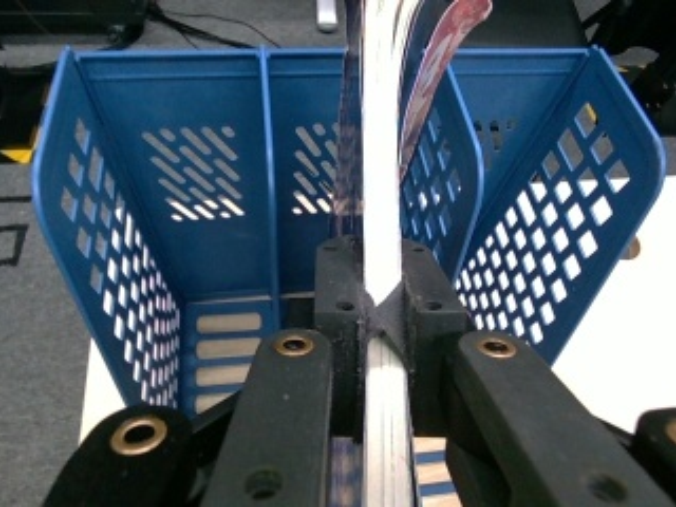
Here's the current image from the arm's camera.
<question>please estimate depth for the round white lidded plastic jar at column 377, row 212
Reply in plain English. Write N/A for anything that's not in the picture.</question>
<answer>N/A</answer>
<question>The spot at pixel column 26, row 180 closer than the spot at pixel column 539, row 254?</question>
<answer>no</answer>
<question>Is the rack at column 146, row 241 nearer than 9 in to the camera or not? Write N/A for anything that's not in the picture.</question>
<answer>no</answer>
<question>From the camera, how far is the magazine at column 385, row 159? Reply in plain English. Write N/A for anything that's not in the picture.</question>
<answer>Estimated at 3.7 in.</answer>
